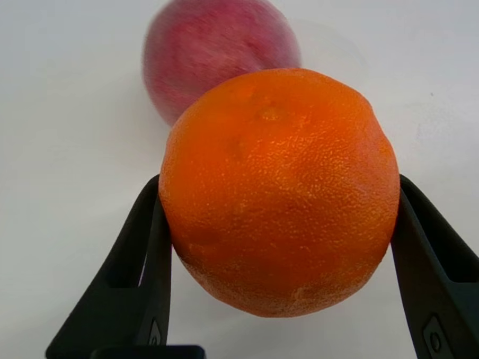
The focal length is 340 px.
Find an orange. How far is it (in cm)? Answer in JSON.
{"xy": [280, 178], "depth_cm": 7.8}
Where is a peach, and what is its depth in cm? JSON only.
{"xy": [216, 40], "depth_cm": 12.8}
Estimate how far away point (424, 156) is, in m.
0.197
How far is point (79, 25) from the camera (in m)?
0.205
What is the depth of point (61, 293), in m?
0.189
